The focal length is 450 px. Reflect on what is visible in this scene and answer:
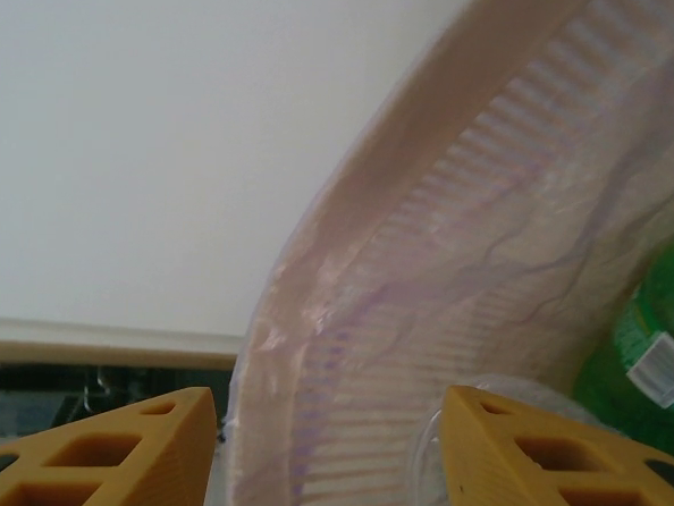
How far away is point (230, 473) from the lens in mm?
147

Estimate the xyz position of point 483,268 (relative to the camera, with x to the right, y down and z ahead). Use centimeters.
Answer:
(5.2, 0.5, 16.1)

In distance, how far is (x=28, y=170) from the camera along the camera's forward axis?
39.4 cm

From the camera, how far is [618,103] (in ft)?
0.373

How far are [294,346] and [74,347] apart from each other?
650mm

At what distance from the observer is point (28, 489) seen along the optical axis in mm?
58

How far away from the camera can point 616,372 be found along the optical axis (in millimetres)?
186

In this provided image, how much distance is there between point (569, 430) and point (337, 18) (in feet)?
1.115

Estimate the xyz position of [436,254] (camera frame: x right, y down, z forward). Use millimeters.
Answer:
(33, 1, 150)

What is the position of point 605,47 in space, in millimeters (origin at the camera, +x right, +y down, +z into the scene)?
(60, -46, 100)

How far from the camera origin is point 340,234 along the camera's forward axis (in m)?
0.138

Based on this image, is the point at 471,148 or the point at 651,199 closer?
the point at 471,148

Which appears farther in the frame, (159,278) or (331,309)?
(159,278)

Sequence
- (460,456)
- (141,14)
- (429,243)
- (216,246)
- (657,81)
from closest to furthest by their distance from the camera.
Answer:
(460,456) < (657,81) < (429,243) < (141,14) < (216,246)

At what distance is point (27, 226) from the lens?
45.1cm

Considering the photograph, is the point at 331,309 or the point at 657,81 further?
the point at 331,309

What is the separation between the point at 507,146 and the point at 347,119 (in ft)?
1.049

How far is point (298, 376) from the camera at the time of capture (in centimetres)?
16.1

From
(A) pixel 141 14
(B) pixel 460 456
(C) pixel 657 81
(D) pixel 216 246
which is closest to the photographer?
(B) pixel 460 456

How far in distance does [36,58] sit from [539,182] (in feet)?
1.160

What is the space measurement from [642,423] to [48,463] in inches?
8.00

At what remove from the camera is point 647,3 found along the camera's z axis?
0.305ft

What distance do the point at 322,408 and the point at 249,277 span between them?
1.533 feet
